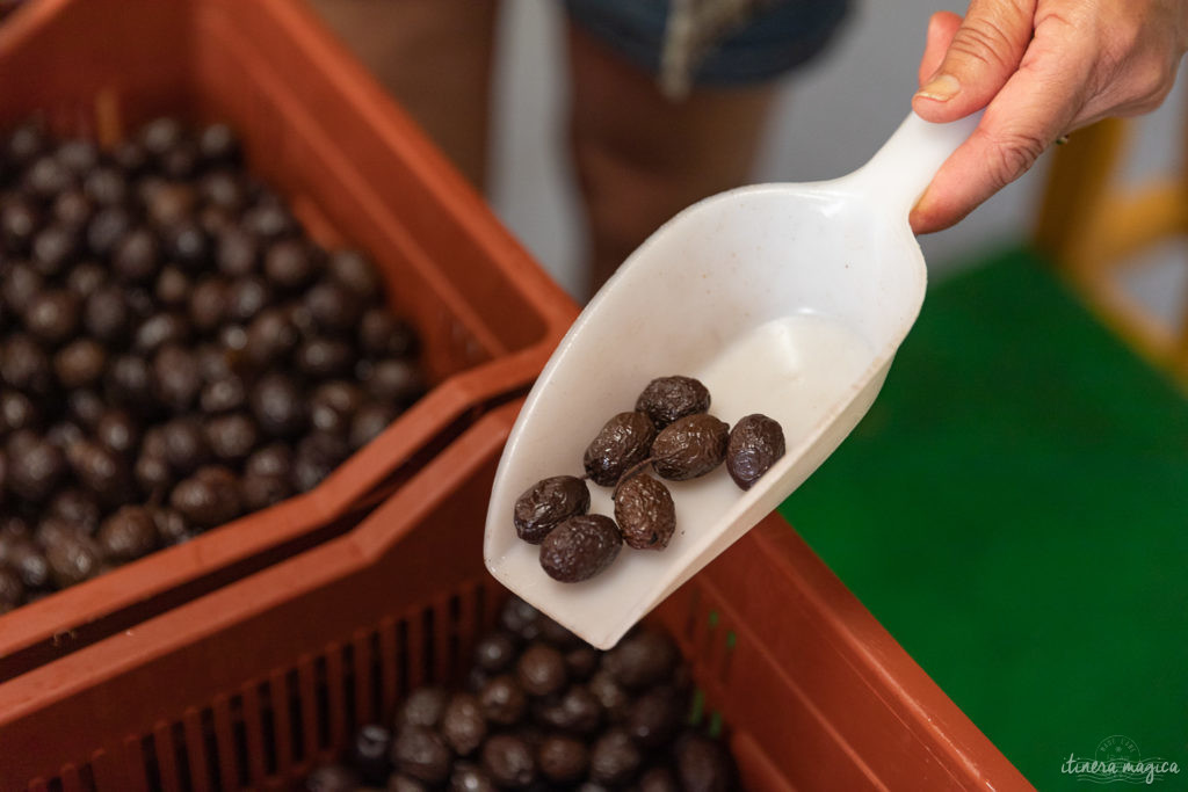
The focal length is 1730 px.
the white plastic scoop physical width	84 millimeters.
